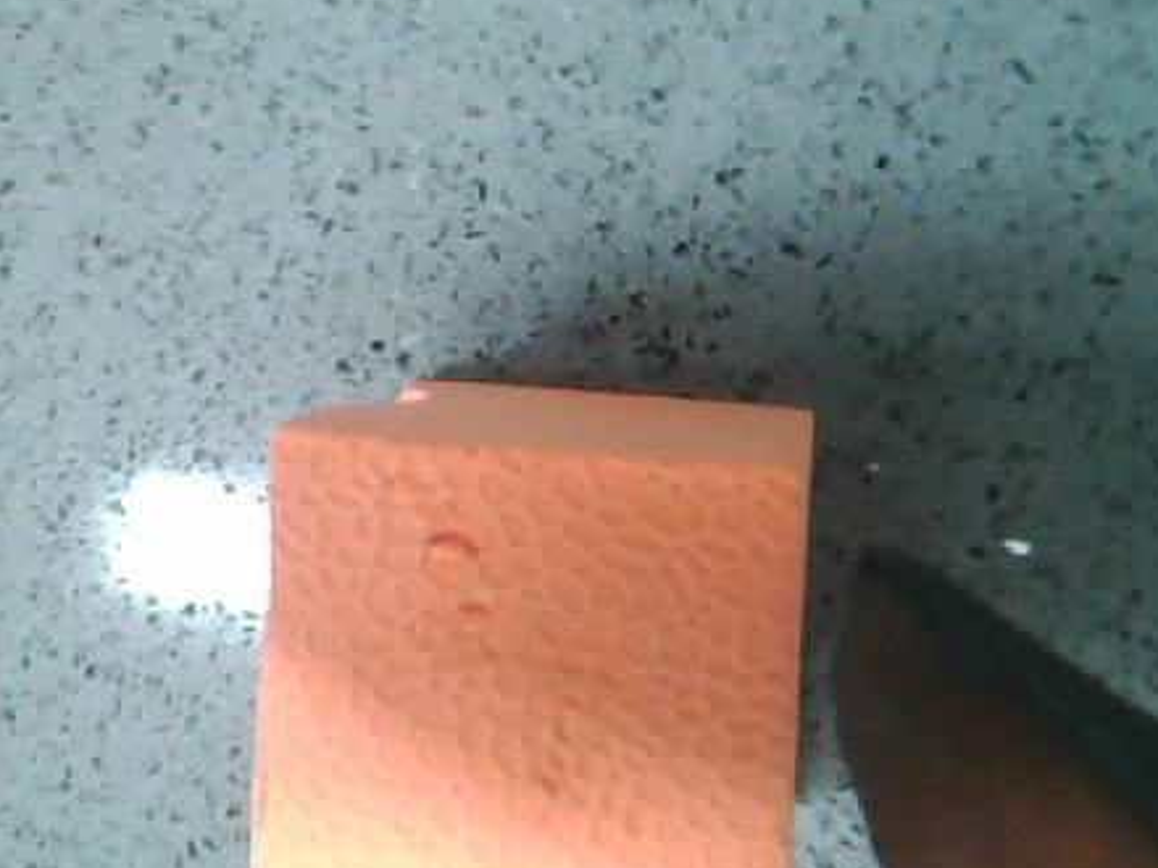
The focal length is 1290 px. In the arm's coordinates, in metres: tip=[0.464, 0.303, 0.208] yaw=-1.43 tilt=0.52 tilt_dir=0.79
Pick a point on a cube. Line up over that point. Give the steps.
Cube: at (535, 666)
Where the gripper would land: (518, 607)
Offset right in the image ≈ 0.002 m
Offset up in the image ≈ -0.007 m
Image right, in the arm's axes = (cos(yaw), sin(yaw)) = (cos(-1.43), sin(-1.43)) = (0.140, -0.990)
Image up, in the arm's axes = (-sin(yaw), cos(yaw)) = (0.990, 0.140)
Move = offset right × image right + offset up × image up = 0.002 × (0.140, -0.990) + (-0.007) × (0.990, 0.140) = (-0.007, -0.003) m
Goal = tip + move = (0.464, 0.303) + (-0.007, -0.003) = (0.457, 0.300) m
Distance to move = √((-0.007)² + (-0.003)²) = 0.008 m
Lined up before moving (within 0.02 m)? 0.008 < 0.02, so yes
